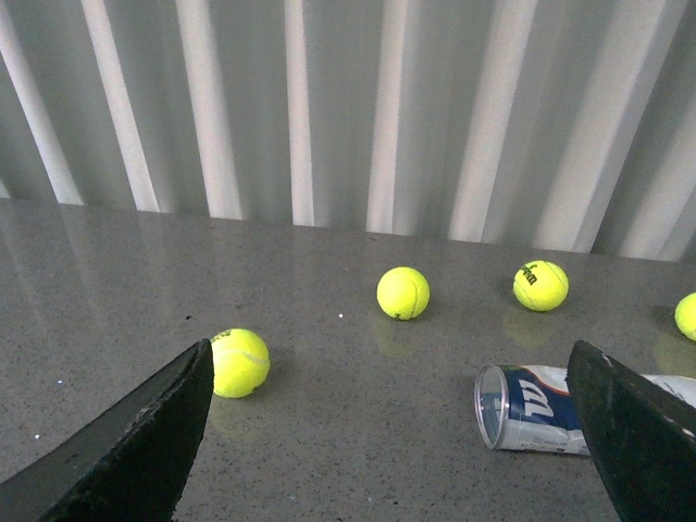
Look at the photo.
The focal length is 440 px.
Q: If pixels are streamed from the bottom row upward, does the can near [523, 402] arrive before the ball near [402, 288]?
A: yes
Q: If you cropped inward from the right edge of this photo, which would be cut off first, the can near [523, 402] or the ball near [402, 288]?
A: the can
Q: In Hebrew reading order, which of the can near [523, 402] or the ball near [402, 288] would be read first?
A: the can
